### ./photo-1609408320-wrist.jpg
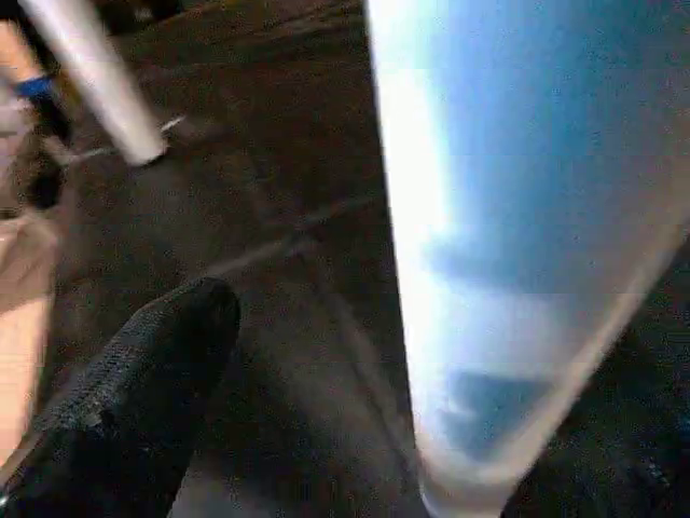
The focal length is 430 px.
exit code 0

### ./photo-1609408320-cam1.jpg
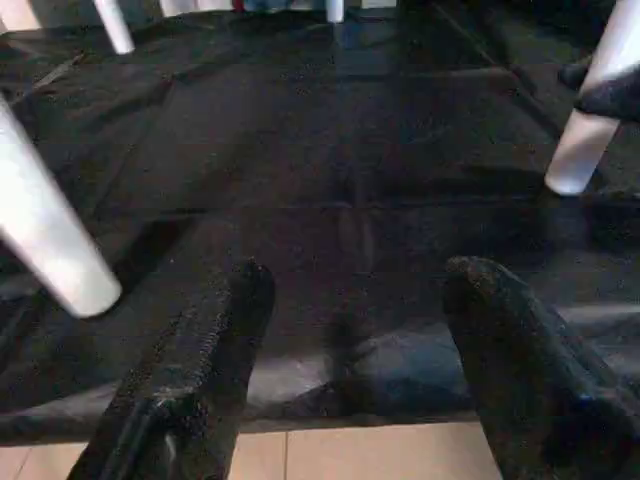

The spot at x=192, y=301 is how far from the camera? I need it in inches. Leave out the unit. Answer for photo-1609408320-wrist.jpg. 3.3
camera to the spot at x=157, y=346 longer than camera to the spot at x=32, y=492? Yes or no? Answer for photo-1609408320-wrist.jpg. Yes
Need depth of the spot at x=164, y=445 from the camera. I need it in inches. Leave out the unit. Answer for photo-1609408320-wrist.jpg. 2.7
